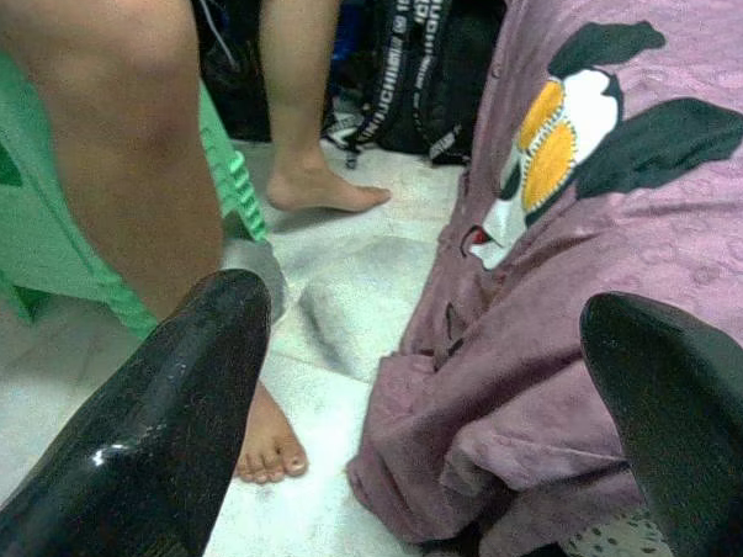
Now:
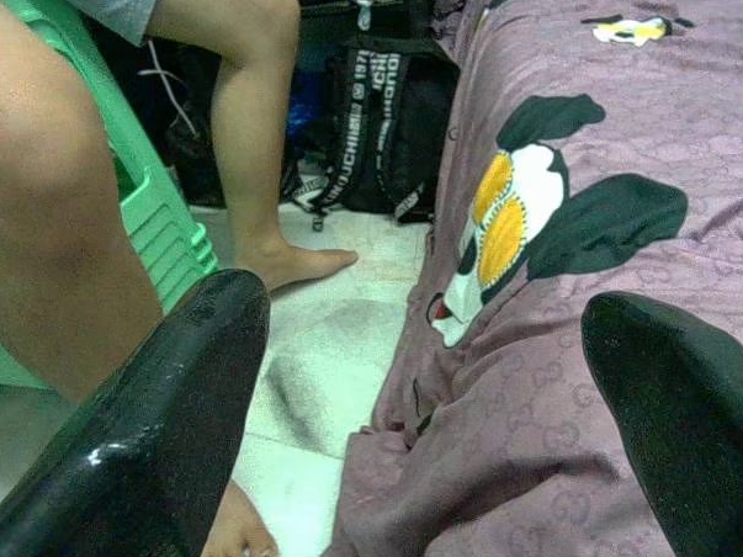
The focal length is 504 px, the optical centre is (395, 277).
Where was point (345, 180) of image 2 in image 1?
[381, 118]
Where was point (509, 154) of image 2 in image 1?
[561, 81]
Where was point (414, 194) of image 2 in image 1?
[450, 134]
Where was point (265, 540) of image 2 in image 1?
[295, 448]
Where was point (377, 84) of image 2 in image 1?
[420, 17]
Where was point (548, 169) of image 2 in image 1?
[603, 93]
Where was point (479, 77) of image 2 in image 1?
[530, 7]
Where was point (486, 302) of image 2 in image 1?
[530, 224]
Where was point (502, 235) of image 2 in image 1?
[549, 160]
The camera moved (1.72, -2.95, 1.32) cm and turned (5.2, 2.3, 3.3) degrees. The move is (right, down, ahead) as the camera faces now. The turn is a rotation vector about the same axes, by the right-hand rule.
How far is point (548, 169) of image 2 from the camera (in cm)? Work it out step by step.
Match in image 1: (603, 93)
Lens distortion: small
With the camera's turn undone = (603, 93) rotated by (-5.2, -2.3, -3.3) degrees = (565, 135)
Parallax in y = 135 - 169 = -34 px
Pixels from centre = 135 - 277 = -142 px
Depth = (focal length * move down - pixels from centre * move ahead) / parallax = (504 * (-2.95) - (-142) * 1.32) / (-34) = (-1486.8 - (-187.44)) / (-34) = -1299.36 / (-34) = 38.2 cm
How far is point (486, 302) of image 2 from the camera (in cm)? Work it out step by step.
Match in image 1: (530, 224)
Lens distortion: small
With the camera's turn undone = (530, 224) rotated by (-5.2, -2.3, -3.3) degrees = (506, 263)
Parallax in y = 263 - 302 = -39 px
Pixels from centre = 263 - 277 = -14 px
Depth = (focal length * move down - pixels from centre * move ahead) / parallax = (504 * (-2.95) - (-14) * 1.32) / (-39) = (-1486.8 - (-18.48)) / (-39) = -1468.32 / (-39) = 37.6 cm
